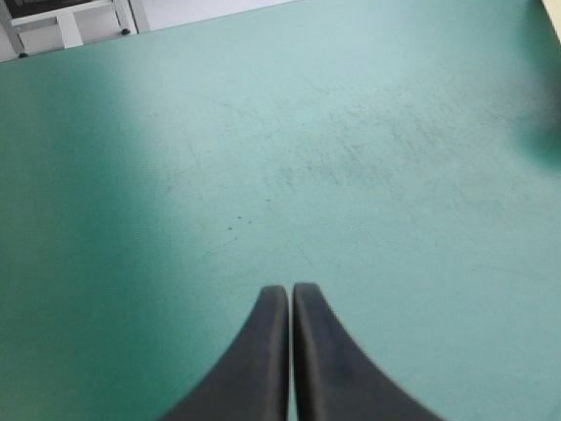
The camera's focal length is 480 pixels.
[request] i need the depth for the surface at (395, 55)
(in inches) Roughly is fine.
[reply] 22 inches.
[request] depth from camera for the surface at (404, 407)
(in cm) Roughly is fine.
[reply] 7 centimetres.
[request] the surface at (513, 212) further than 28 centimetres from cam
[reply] Yep.
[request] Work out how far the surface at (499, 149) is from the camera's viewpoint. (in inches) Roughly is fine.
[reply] 17 inches.
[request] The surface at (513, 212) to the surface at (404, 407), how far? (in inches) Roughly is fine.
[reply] 13 inches.
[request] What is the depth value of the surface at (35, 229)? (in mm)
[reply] 401 millimetres.
